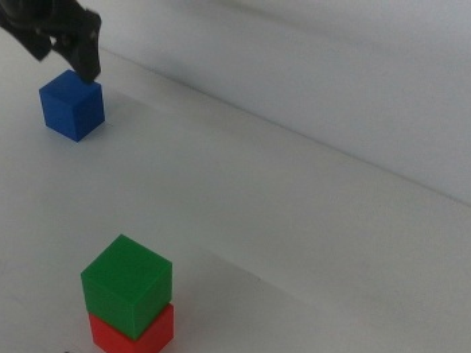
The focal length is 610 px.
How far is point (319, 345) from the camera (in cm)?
52.8
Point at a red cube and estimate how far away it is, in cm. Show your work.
Pixel: (133, 352)
Endpoints: (99, 346), (173, 336)
Span in pixels = √((173 - 99)² + (346 - 336)²) = 75 px
True span ≈ 6.3 cm
Depth = focal length · true span / span in pixels = 610 · 6.3 / 75 = 51.2 cm
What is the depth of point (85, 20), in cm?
56.4
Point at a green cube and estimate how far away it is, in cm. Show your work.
Pixel: (127, 275)
Endpoints: (91, 263), (163, 308)
Span in pixels = √((163 - 91)² + (308 - 263)²) = 85 px
True span ≈ 6.8 cm
Depth = focal length · true span / span in pixels = 610 · 6.8 / 85 = 48.8 cm
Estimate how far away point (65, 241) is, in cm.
60.4
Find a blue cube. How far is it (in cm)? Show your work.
Pixel: (73, 109)
Endpoints: (46, 125), (98, 84)
Span in pixels = √((98 - 46)² + (125 - 84)²) = 66 px
True span ≈ 7.8 cm
Depth = focal length · true span / span in pixels = 610 · 7.8 / 66 = 72.1 cm
